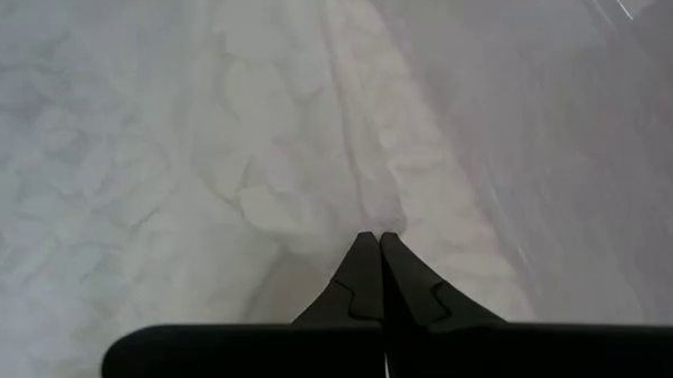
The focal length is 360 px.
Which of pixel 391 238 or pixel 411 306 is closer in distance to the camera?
pixel 411 306

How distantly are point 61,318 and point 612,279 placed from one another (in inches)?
8.81

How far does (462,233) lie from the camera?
0.500 ft

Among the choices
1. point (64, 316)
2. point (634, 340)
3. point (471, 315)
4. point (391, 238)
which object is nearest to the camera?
point (634, 340)

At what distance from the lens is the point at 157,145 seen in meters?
0.160

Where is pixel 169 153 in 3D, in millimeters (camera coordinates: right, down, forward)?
(-74, -16, 159)

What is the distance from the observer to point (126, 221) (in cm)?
15.0

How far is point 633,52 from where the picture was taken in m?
0.183

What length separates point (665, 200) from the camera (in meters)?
0.159

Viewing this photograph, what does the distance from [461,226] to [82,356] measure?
15.9 cm

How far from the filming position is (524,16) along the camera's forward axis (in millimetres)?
189

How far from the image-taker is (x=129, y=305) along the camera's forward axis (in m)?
0.142

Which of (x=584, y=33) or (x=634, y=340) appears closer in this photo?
(x=634, y=340)

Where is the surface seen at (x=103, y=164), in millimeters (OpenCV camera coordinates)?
(-101, -11, 157)

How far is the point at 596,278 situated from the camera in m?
0.148

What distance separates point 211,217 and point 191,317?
40 millimetres

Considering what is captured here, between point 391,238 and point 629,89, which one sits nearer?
point 391,238

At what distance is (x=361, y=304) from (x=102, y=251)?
0.428 ft

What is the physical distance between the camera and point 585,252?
5.96 inches

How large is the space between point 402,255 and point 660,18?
0.215 m

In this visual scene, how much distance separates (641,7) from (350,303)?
0.779 feet

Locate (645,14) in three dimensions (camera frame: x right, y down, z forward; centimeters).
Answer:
(16.6, -9.3, 18.9)

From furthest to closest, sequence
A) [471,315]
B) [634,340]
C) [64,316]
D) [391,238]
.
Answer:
1. [64,316]
2. [391,238]
3. [471,315]
4. [634,340]
